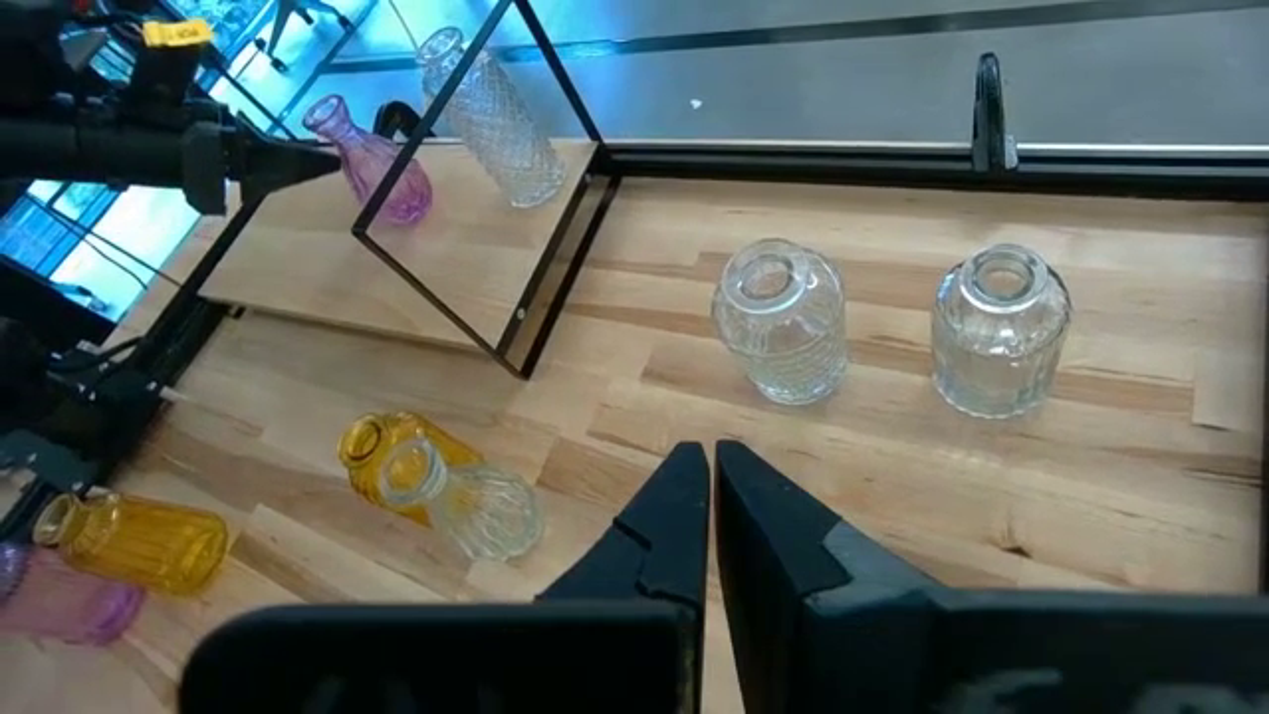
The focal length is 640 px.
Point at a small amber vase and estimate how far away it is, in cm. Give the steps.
Pixel: (151, 544)
Edges: (120, 579), (140, 498)
Size in pixels = √((140 - 120)² + (579 - 498)²) = 83 px
Physical size ≈ 5.7 cm
Depth = focal length · physical size / size in pixels = 640 · 5.7 / 83 = 44.0 cm
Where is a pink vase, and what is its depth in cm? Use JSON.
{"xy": [367, 151], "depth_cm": 45.9}
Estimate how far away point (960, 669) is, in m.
0.04
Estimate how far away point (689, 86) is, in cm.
196.9
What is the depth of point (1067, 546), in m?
0.31
